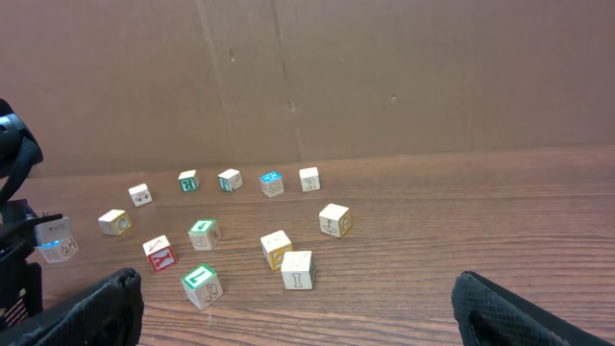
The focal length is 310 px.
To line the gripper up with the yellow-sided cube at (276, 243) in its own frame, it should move 4 cm to the left and 16 cm down.
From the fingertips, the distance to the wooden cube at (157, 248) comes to 36 cm.
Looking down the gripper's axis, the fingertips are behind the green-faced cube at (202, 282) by 18 cm.
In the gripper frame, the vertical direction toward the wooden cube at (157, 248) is down.
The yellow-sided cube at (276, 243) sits 28 cm from the gripper's fingertips.
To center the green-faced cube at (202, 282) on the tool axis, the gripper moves 11 cm to the left and 17 cm down.
